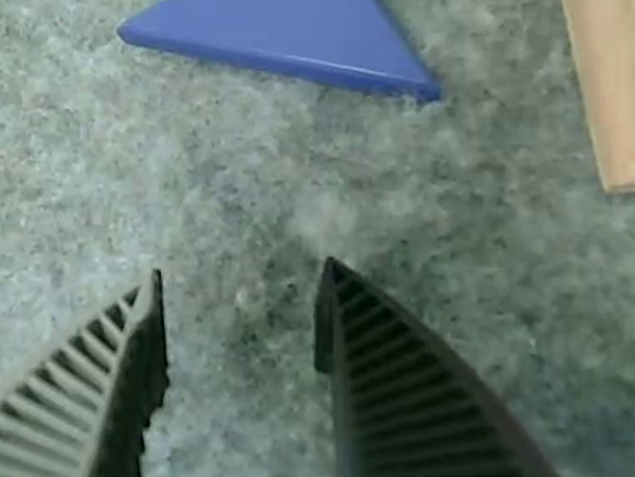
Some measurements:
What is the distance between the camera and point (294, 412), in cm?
15.7

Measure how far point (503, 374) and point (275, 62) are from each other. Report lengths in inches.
3.0

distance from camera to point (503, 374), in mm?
155

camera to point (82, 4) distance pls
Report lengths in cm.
16.8

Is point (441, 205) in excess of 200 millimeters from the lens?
No.

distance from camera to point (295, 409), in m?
0.157

